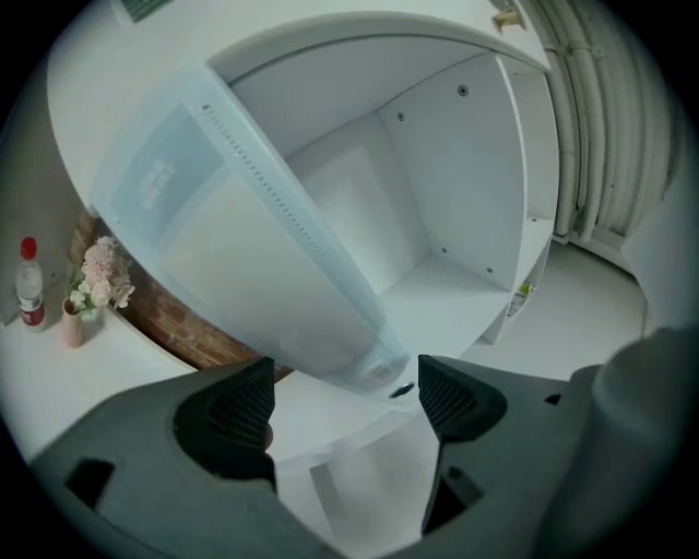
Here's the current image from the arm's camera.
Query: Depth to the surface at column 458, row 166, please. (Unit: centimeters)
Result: About 19.9 cm from the camera.
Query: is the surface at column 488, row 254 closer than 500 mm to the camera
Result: Yep.
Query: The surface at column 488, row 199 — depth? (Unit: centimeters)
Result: It's roughly 19.1 cm from the lens.
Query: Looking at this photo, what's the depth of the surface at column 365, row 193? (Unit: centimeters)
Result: It's roughly 30.5 cm from the lens.
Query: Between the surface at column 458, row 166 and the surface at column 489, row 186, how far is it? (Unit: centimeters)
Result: About 5.8 cm apart.
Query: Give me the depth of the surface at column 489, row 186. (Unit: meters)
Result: 0.176 m.
